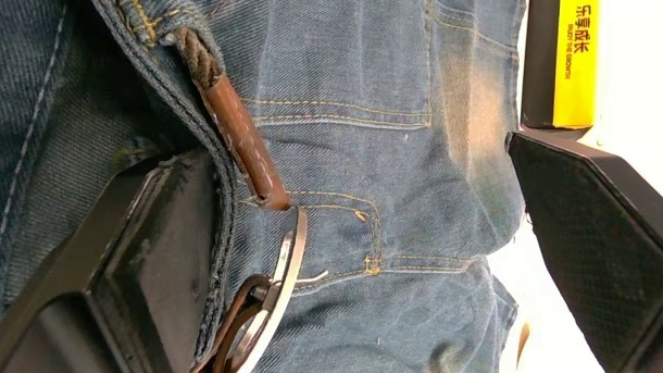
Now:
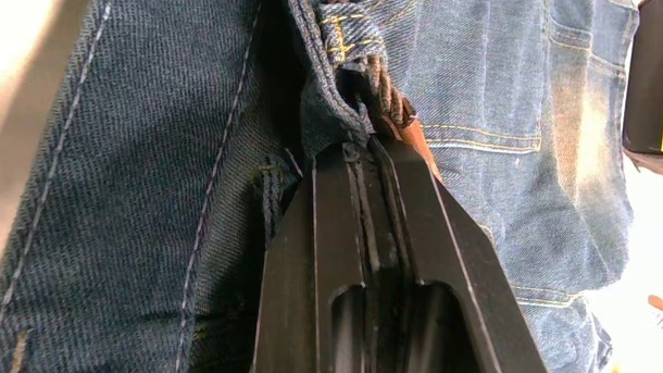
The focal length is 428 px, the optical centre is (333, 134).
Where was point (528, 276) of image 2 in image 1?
[420, 246]
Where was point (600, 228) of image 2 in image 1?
[493, 197]
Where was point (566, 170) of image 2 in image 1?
[459, 144]
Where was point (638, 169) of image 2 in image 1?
hidden
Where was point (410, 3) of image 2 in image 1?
out of view
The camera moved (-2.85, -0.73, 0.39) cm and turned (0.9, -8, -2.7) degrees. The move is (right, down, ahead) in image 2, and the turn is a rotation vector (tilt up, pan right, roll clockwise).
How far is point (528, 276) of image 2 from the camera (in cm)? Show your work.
In image 1: (420, 246)
Lens distortion: small
With the camera's turn undone = (420, 246) rotated by (-0.9, 8, 2.7) degrees = (479, 263)
Disparity in x = 479 - 528 = -49 px
Pixels from centre = 479 - 333 = 146 px
Depth = (focal length × move right - pixels from centre × move ahead) / disparity = (428 × (-2.85) - 146 × 0.39) / (-49) = (-1219.8 - 56.94) / (-49) = -1276.74 / (-49) = 26.1 cm
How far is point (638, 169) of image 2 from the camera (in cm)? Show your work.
In image 1: hidden, so can't triangulate
Depth ≈ 51.0 cm
